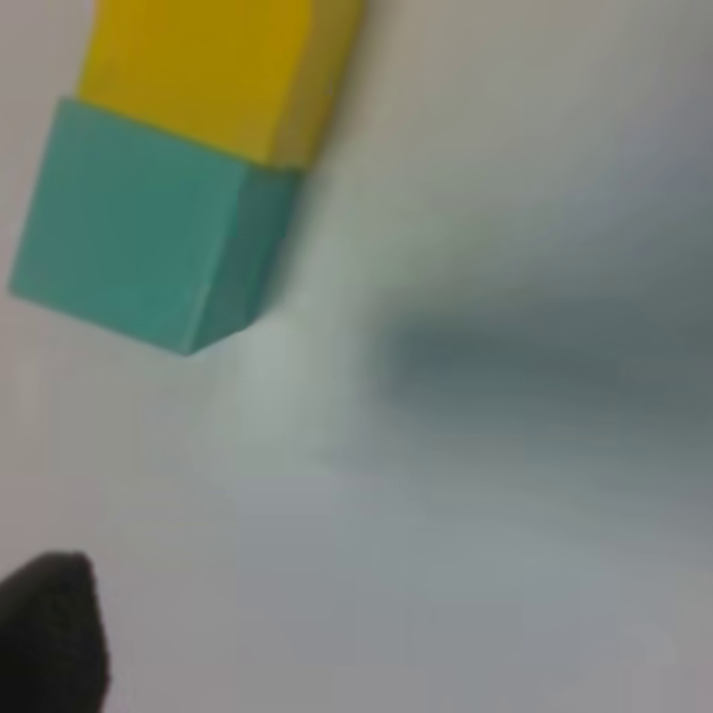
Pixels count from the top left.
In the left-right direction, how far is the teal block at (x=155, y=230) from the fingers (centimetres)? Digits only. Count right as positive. -5.5
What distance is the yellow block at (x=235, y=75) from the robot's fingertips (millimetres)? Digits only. 109
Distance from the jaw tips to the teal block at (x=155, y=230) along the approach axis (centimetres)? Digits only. 7.9
